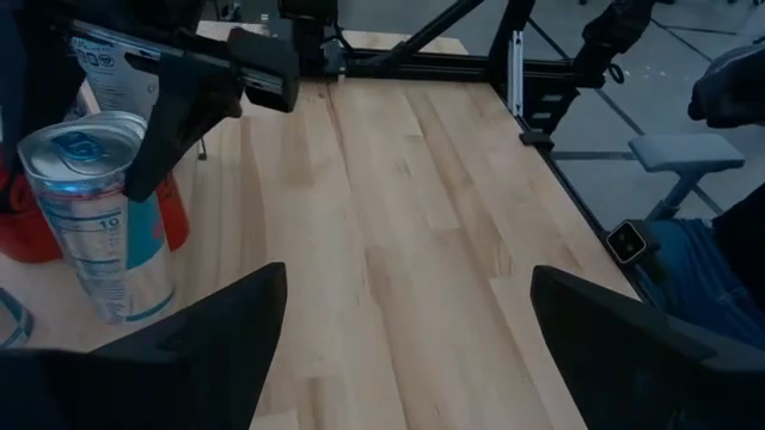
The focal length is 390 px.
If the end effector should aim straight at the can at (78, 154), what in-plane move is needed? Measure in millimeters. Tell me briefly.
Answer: 162 millimeters left and 21 millimeters up, roughly.
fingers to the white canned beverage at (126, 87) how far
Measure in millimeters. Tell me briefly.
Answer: 347 millimeters in a straight line.
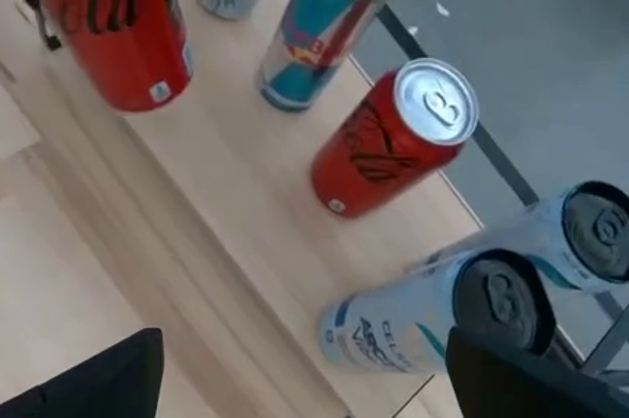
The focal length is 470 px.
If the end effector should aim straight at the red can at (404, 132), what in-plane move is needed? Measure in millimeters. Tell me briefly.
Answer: 66 millimeters right and 33 millimeters up, roughly.
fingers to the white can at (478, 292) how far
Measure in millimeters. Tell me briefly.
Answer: 132 millimeters in a straight line.
